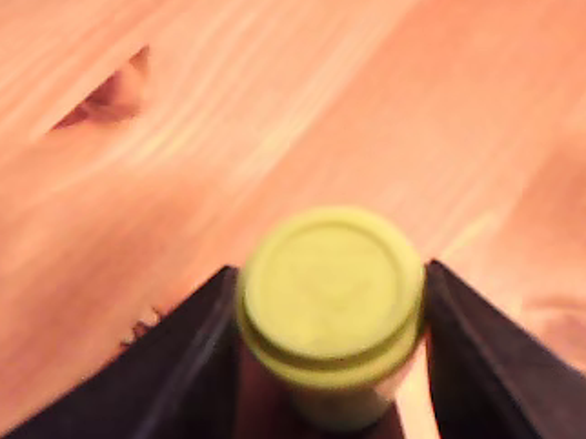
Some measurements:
width of the green coffee capsule located at (x=330, y=305) in meters? 0.029 m
I want to know how far the green coffee capsule located at (x=330, y=305) is from the camera. Use meters. 0.122 m
